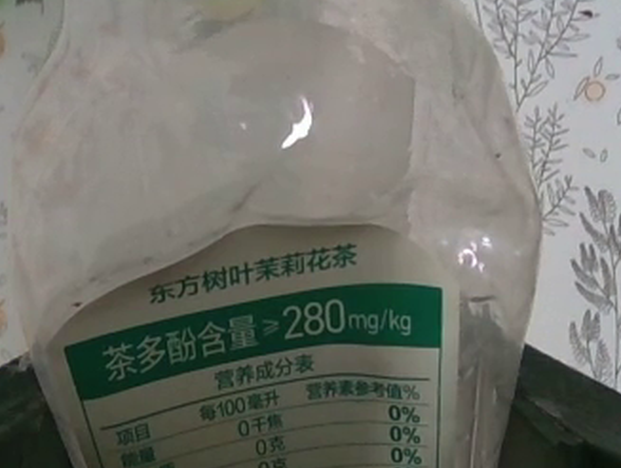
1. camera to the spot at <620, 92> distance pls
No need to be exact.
Roughly 30 centimetres.
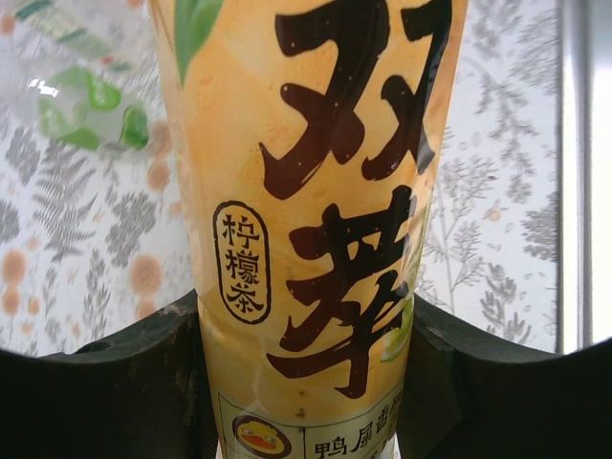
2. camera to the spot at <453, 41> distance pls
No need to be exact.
Roughly 6 centimetres.
